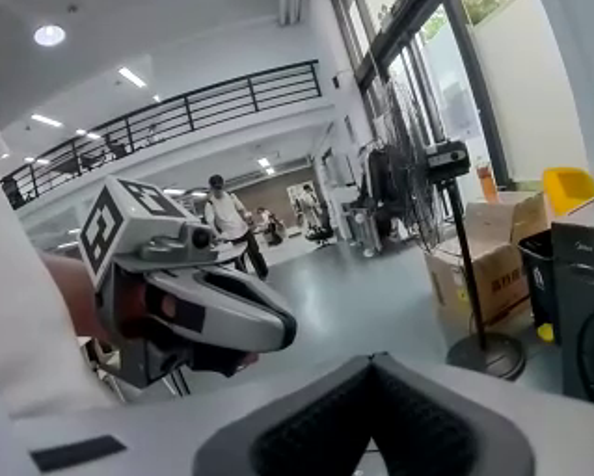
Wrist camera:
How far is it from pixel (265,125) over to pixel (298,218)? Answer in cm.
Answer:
201.2 centimetres.
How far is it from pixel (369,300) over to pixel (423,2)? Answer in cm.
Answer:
278.2 centimetres.
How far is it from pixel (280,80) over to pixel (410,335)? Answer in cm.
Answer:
469.4 centimetres.
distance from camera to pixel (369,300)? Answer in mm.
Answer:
2424 millimetres.
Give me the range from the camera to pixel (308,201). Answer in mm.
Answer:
5711 millimetres.
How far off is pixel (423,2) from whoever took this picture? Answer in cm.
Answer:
185.0 centimetres.
